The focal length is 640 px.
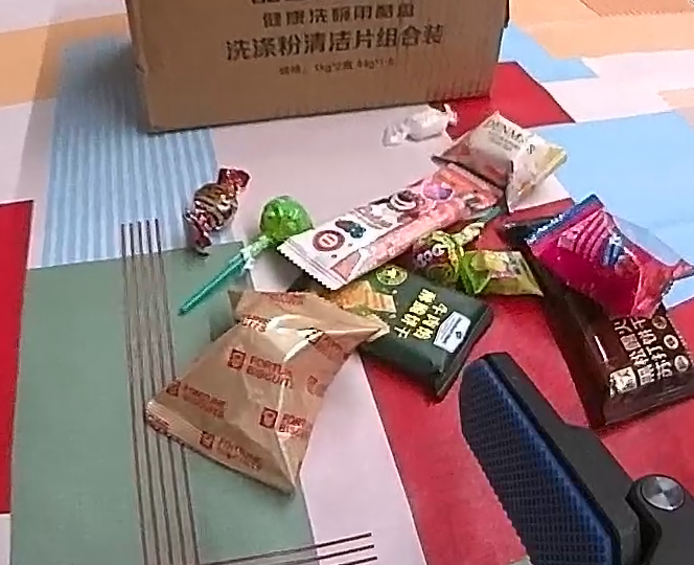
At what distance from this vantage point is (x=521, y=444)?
97 millimetres

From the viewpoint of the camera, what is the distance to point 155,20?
0.31 m

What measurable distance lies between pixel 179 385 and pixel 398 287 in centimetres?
10.8

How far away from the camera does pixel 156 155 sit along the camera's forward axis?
0.36m

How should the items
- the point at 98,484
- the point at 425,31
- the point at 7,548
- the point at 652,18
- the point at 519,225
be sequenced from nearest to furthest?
the point at 7,548
the point at 98,484
the point at 519,225
the point at 425,31
the point at 652,18

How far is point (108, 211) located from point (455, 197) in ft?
0.61

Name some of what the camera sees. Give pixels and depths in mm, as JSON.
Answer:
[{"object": "pink bag", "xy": [608, 254], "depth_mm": 268}, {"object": "green lollipop", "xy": [278, 229], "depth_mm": 304}, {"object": "dark green pack", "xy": [420, 317], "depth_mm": 279}, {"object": "brown cracker pack", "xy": [639, 351], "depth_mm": 266}, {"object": "gold biscuit bag", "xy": [261, 388], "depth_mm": 227}, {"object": "long pink bar", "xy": [395, 229], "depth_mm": 307}]

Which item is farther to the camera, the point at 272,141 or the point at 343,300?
the point at 272,141

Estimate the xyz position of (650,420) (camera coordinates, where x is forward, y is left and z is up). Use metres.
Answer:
(0.262, -0.138, -0.065)

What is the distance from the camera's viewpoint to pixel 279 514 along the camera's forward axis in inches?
8.98

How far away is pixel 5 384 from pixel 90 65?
28.0 cm

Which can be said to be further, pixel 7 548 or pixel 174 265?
pixel 174 265

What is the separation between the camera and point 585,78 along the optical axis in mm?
453

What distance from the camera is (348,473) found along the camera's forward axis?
241 millimetres

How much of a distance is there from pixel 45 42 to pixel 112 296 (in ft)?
0.97

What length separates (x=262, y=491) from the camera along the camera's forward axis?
23.3 cm

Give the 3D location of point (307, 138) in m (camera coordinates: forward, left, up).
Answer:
(0.381, 0.023, 0.086)

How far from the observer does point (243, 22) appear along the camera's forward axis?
33.0 cm
